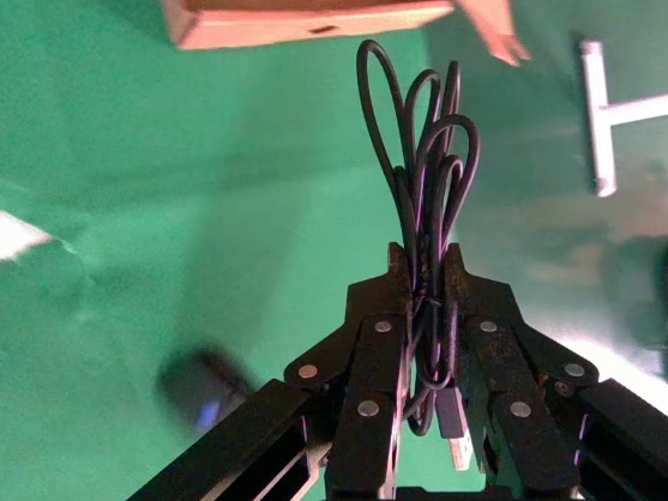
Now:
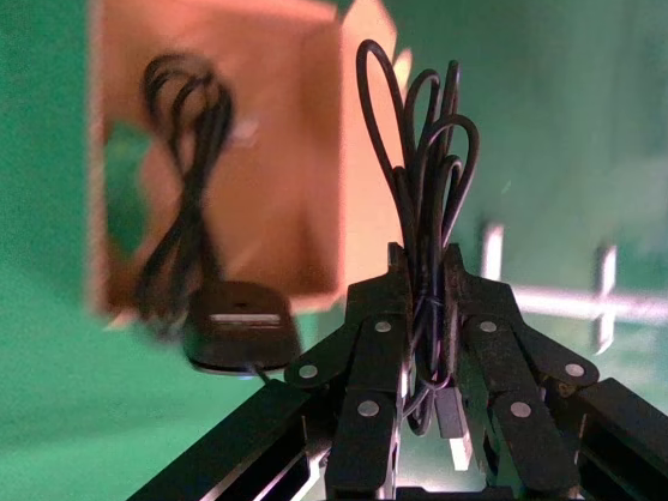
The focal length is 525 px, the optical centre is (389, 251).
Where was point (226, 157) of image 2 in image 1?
out of view
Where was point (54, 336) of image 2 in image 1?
[149, 84]
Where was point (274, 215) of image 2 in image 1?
out of view
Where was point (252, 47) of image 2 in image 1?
out of view
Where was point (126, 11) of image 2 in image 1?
out of view
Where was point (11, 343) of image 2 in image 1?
[106, 93]
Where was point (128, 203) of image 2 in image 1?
out of view
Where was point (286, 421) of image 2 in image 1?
on the gripper
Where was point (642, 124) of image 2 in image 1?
out of view
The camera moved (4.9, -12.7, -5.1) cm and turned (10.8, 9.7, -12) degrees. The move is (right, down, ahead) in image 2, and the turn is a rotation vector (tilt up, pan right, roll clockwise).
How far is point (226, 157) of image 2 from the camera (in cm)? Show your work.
Same point in image 1: out of view, so can't triangulate
Depth by eye ≈ 41.3 cm
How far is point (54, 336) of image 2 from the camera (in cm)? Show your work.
Same point in image 1: (149, 84)
Lens distortion: small
Corrected for the turn = (149, 84) rotated by (-10.8, -9.7, 12) degrees = (81, 121)
Parallax in y = 121 − 336 = -215 px
Pixels from centre = 121 − 251 = -130 px
Depth = (focal length × move down − pixels from centre × move ahead) / parallax = (525 × (-12.7) − (-130) × (-5.1)) / (-215) = (-6667.5 − 663) / (-215) = -7330.5 / (-215) = 34.1 cm
